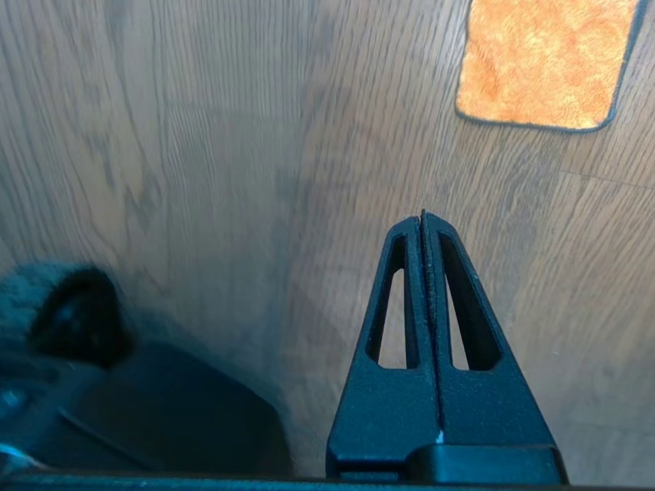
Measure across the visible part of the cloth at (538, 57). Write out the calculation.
Physical size ≈ 13.2 cm
Edge pixels: (464, 49), (622, 67)
Size in the image = √((622 − 464)² + (67 − 49)²) = 159 px
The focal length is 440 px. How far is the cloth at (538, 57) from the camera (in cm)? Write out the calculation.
Depth = focal length × physical size ÷ size in the image = 440 × 13.2 ÷ 159 = 36.5 cm
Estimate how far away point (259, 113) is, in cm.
40.3
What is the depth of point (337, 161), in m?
0.418
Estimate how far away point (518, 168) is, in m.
0.412
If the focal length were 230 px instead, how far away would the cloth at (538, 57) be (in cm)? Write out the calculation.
Depth = focal length × physical size ÷ size in the image = 230 × 13.2 ÷ 159 = 19.1 cm
